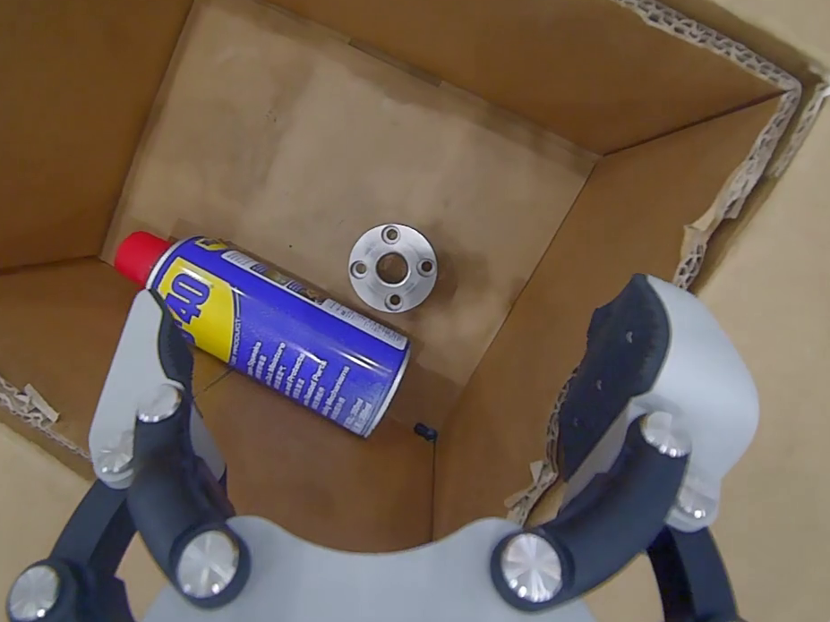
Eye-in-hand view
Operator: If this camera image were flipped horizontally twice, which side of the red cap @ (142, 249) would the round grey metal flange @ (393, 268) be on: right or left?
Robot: Right
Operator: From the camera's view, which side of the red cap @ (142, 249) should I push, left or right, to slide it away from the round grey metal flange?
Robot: Right
